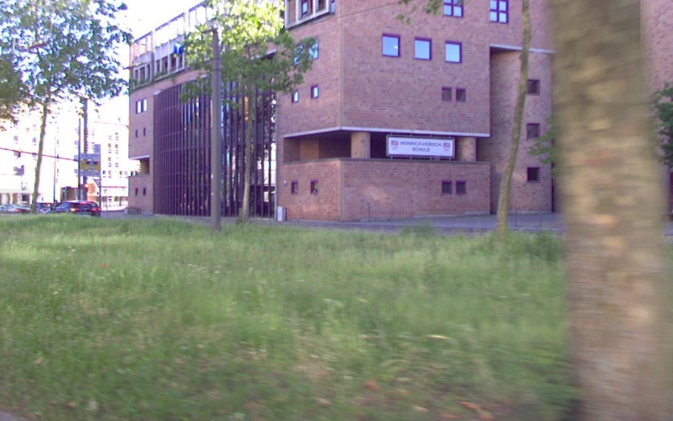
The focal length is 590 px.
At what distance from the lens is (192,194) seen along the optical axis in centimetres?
5000

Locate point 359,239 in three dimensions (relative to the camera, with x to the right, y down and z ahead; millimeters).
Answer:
(660, 815, 17042)

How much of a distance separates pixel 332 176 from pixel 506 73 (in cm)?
1665

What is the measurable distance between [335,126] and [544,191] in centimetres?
1792

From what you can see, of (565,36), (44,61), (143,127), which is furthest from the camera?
(143,127)

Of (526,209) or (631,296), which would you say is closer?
(631,296)

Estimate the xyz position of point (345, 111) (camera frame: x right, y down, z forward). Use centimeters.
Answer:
(62, -651, 3972)

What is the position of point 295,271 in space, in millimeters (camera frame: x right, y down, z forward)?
(-777, 1129, 11302)

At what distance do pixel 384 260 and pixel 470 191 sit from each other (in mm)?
31810

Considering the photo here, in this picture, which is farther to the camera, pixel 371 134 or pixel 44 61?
pixel 371 134

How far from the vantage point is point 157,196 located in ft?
186

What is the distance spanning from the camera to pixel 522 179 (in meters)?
45.7

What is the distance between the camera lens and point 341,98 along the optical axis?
39.6m

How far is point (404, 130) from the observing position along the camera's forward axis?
41447 mm

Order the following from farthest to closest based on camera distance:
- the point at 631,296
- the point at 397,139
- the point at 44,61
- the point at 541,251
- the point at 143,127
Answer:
1. the point at 143,127
2. the point at 397,139
3. the point at 44,61
4. the point at 541,251
5. the point at 631,296

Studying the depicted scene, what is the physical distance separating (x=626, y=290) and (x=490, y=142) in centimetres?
3949

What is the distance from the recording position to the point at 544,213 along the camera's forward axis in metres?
46.3

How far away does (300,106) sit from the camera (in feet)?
140

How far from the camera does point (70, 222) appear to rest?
2808 centimetres

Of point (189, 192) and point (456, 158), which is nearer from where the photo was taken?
point (456, 158)

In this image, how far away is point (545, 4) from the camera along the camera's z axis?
8.81 feet

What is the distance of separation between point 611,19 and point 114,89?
3458 centimetres

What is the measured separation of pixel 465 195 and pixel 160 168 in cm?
2863
